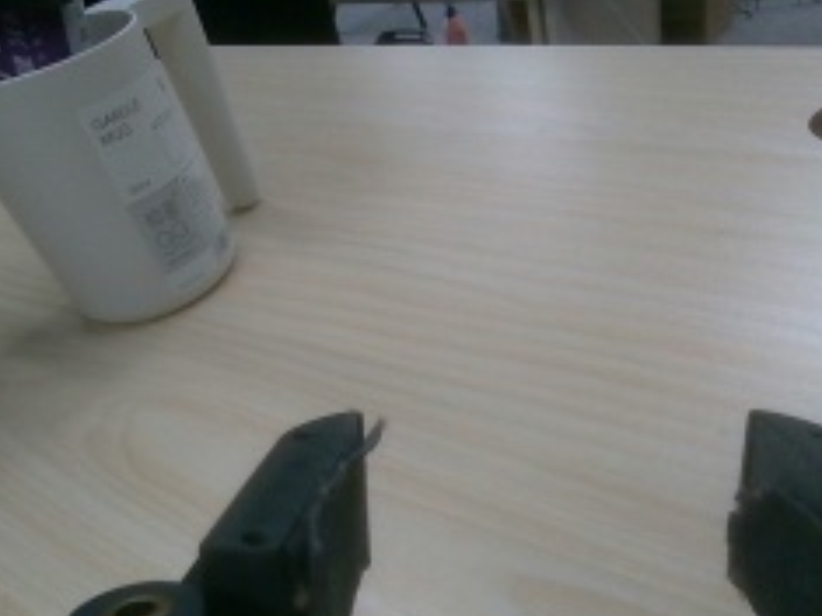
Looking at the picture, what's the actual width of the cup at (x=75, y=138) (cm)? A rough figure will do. 7 centimetres wide.
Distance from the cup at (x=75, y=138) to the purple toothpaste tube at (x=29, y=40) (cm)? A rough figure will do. approx 4 centimetres
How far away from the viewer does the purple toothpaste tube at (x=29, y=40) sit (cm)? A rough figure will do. Close to 25 centimetres.
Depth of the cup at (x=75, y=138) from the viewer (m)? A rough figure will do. About 0.25 metres.
